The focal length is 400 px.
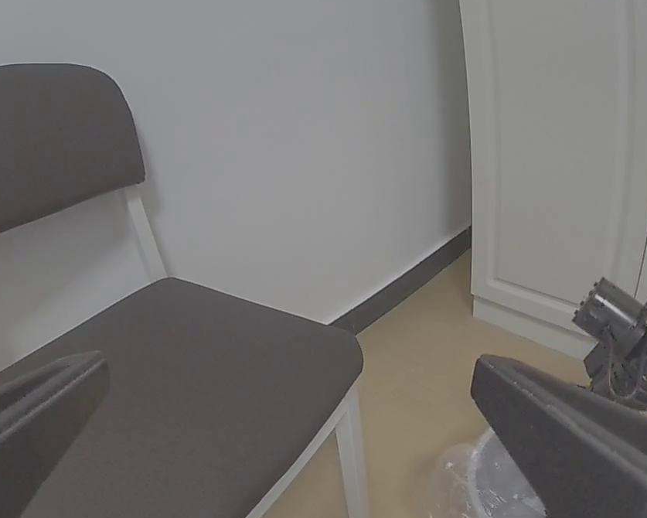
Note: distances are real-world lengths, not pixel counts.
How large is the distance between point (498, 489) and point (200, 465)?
451 mm

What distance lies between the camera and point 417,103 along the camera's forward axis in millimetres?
1028

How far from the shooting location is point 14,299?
0.533 metres

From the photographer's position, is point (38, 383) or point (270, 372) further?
point (270, 372)

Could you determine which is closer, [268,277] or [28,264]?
[28,264]

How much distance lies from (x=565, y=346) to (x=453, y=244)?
0.533 metres

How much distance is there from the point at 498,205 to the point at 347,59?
0.483 m

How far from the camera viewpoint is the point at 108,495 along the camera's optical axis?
29.6 cm

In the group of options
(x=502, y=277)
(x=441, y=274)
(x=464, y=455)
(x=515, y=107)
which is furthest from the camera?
(x=441, y=274)

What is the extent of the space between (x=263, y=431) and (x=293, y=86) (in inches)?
25.21

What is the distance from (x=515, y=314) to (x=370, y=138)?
58.0cm

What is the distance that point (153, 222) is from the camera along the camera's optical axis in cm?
66.1

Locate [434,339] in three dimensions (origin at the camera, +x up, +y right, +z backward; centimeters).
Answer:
(-21.7, 29.4, -107.0)

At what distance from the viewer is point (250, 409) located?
1.252 feet

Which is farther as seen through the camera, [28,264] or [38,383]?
[28,264]

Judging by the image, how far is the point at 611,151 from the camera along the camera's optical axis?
63.9 cm

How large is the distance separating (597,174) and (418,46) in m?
0.572

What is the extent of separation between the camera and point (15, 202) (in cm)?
41.4

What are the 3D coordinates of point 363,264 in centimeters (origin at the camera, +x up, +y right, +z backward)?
(-1.6, 10.5, -106.6)

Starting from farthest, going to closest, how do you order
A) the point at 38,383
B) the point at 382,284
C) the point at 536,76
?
the point at 382,284 → the point at 536,76 → the point at 38,383

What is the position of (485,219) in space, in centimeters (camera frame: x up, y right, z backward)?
(8.3, 39.0, -93.7)

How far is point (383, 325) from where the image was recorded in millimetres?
1152

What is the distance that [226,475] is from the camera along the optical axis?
319 mm
